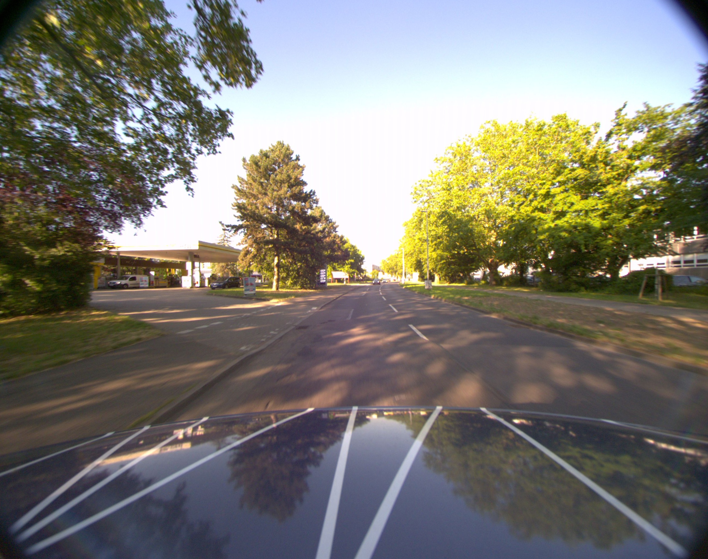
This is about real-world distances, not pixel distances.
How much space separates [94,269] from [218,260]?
126 feet

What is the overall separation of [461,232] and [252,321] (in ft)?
74.2

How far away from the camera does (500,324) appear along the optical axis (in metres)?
9.71

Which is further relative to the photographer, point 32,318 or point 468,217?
point 468,217

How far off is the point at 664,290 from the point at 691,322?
558 cm

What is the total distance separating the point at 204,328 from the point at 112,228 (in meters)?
7.67

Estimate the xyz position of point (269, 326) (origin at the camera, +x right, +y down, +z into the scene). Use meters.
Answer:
(-3.17, 1.63, 9.12)

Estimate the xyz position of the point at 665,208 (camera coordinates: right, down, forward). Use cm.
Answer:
(1986, -473, 1591)

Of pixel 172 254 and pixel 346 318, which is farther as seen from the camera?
pixel 172 254

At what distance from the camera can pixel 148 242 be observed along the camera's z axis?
29.0 meters

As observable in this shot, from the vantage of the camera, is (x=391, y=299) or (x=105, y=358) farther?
(x=391, y=299)

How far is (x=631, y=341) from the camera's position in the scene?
274 inches

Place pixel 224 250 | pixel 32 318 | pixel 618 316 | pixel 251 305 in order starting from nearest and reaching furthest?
1. pixel 32 318
2. pixel 618 316
3. pixel 251 305
4. pixel 224 250

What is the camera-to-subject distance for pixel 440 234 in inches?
1225

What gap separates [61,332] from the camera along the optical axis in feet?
24.1

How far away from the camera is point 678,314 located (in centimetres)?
1180

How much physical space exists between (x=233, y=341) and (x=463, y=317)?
10266 millimetres

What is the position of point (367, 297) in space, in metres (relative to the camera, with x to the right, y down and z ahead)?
(1.17, 1.47, 23.47)

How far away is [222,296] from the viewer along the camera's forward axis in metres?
20.8

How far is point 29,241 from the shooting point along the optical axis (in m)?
8.95

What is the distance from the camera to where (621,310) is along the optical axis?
42.6ft

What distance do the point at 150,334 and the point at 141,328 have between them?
817mm

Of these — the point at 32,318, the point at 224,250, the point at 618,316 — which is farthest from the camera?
the point at 224,250
